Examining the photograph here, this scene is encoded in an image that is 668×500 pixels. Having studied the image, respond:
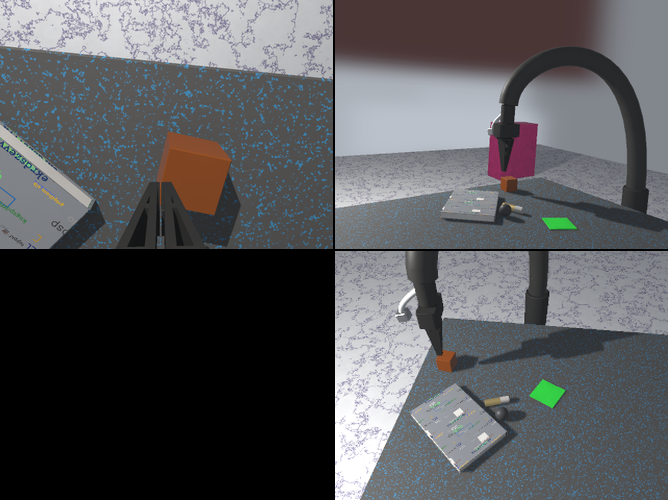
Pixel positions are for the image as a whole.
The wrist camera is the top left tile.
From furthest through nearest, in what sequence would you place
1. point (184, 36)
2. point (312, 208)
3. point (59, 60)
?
1. point (184, 36)
2. point (312, 208)
3. point (59, 60)

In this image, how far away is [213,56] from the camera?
2.916ft

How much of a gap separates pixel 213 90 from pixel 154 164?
8.0cm

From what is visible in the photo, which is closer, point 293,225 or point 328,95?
point 328,95

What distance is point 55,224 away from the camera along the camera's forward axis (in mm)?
188

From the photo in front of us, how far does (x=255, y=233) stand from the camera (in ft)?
0.703

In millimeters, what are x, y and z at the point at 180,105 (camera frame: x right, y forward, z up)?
(11, 186, 15)

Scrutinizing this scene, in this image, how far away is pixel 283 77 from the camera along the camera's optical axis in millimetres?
182

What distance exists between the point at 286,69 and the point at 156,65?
894 millimetres

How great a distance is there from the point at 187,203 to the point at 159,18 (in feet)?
2.742

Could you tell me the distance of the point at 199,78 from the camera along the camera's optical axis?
18.1 centimetres

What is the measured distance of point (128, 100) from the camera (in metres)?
0.184

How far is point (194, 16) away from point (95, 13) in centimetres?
37.3

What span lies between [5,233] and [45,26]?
2.855 ft

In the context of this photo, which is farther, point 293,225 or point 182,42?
point 182,42

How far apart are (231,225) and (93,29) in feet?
2.824

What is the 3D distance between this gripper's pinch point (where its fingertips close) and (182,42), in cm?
83.2

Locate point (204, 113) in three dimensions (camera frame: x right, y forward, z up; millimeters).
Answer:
(31, 188, 9)

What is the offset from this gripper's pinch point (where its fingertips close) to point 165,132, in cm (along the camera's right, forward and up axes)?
(0.3, 6.3, 3.2)

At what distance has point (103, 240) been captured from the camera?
212 millimetres

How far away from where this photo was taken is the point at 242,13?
85.6cm

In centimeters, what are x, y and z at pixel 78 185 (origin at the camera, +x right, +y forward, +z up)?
(-7.8, 19.9, -5.4)

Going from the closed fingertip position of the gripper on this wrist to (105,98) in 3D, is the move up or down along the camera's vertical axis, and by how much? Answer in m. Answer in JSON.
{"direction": "up", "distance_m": 0.060}

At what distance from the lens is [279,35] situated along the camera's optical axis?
877mm

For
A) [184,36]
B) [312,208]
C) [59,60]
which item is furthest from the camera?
[184,36]

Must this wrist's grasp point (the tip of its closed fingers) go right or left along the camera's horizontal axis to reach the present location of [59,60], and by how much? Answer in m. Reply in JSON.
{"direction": "left", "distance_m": 0.080}
